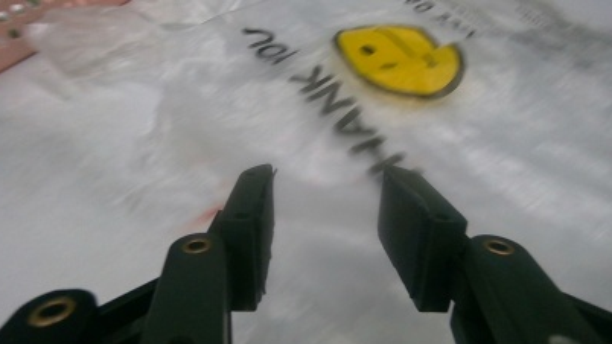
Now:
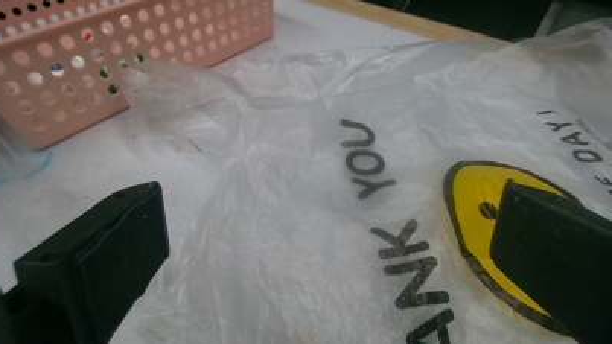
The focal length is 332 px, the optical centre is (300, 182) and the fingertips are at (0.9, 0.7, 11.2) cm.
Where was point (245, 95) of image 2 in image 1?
[157, 23]
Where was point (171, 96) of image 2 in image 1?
[83, 41]
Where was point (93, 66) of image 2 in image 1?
out of view
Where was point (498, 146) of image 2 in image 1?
[364, 17]
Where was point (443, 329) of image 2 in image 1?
[356, 119]
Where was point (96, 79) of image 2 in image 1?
out of view
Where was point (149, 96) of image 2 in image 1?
[61, 43]
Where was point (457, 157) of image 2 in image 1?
[338, 29]
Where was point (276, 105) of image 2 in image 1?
[185, 26]
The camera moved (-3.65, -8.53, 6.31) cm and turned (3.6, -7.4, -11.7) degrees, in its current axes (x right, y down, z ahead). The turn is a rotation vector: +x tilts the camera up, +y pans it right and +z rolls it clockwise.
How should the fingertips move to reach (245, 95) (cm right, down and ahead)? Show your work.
Same point in image 1: (157, 23)
Lens distortion: small
Corrected for the turn = (157, 23) rotated by (-3.6, 7.4, 11.7) degrees = (239, 34)
Disparity in y = 34 - 95 = -61 px
Pixels from centre = 34 - 182 = -148 px
Depth = (focal length * move down - pixels from centre * move ahead) / disparity = (332 * (-8.53) - (-148) * 6.31) / (-61) = (-2831.96 - (-933.88)) / (-61) = -1898.08 / (-61) = 31.1 cm
Right of the camera = (x - centre x) * depth / focal length = (245 - 300) * 31.1 / 332 = -5.2 cm
Down from the camera = (y - centre y) * depth / focal length = (95 - 182) * 31.1 / 332 = -8.1 cm
From the fingertips = (right, down, depth) - fingertips = (-5.2, -8.1, 31.1) - (0.9, 0.7, 11.2) = (-6.1, -8.8, 19.9) cm
Would closing now pinch that exact spot? no
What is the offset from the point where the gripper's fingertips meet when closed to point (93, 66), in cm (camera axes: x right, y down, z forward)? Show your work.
Same point in image 1: out of view, so can't triangulate
Estimated depth: about 25.4 cm
Right of the camera: about -16.0 cm
Down from the camera: about -9.0 cm
From the fingertips = (right, down, depth) - fingertips = (-16.0, -9.0, 25.4) - (0.9, 0.7, 11.2) = (-16.9, -9.7, 14.2) cm
Would closing now pinch that exact spot? no
